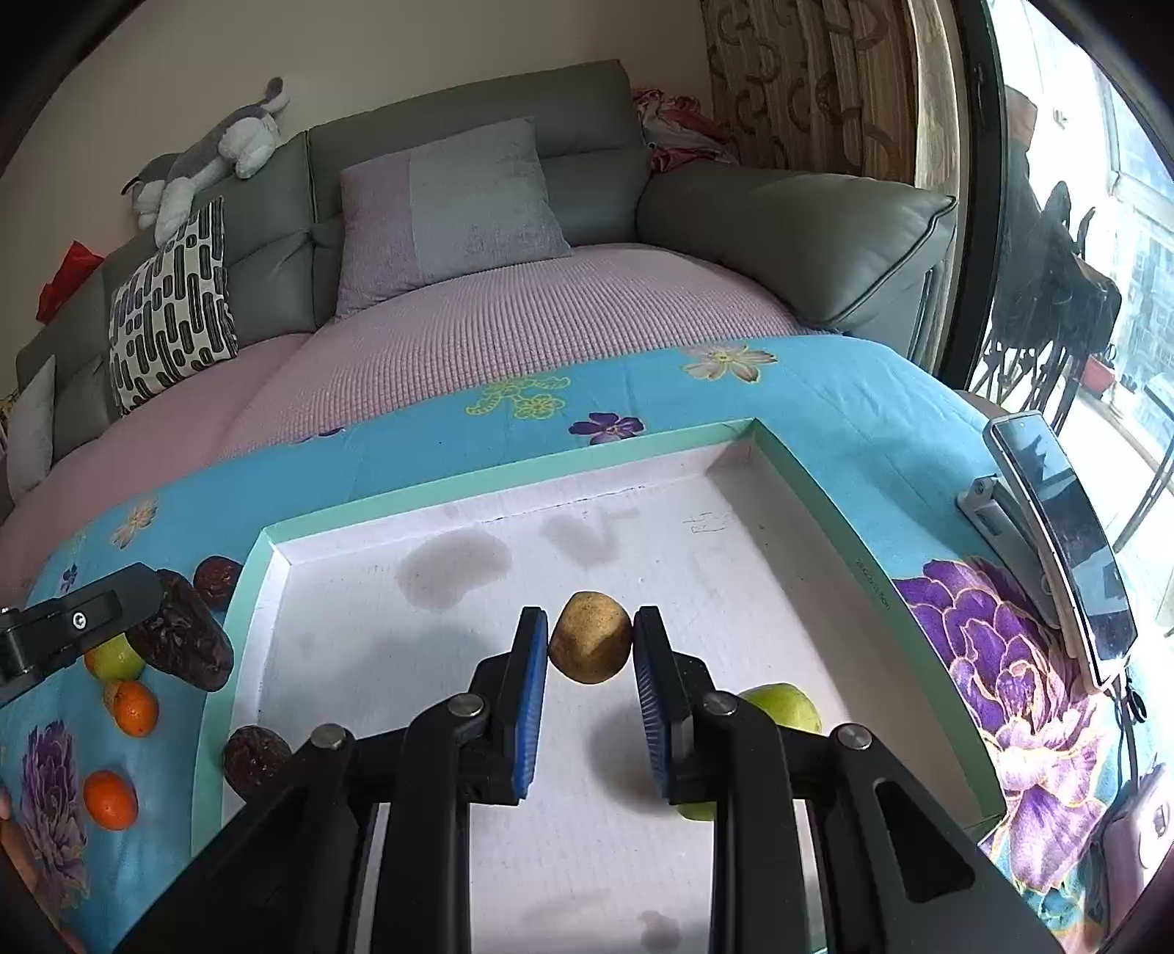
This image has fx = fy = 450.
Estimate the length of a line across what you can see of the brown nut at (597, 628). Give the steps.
Physical size ~ 2.6 cm
Edge pixels: (574, 681), (611, 598)
Size in the image = sqrt((611 - 574)**2 + (681 - 598)**2) = 91 px
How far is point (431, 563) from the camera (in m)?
0.222
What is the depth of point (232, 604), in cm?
17.3
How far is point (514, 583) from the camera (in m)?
0.208
